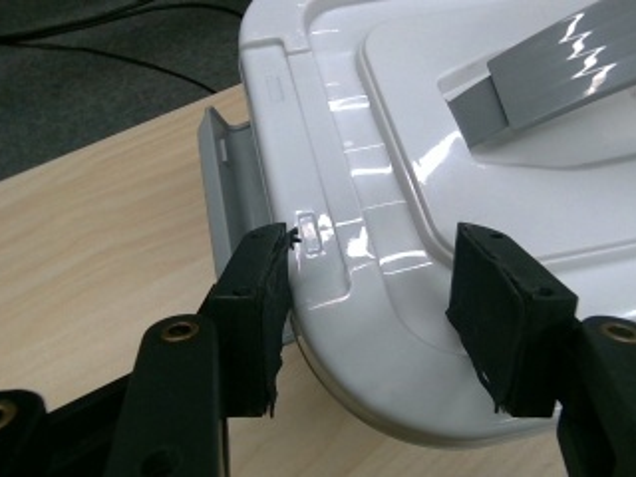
Q1. Determine the distance from the point at (146, 205) to the point at (163, 205). Report lengths in centimeters.
A1. 1.1cm

Q2. Compared with the point at (159, 82), is the point at (163, 205) closer to the camera?
1: No
2: Yes
A2. 2

Q3. Let me know the depth of the point at (187, 136).
1: 74.5cm
2: 116.9cm
3: 30.3cm
4: 47.5cm
A3. 3

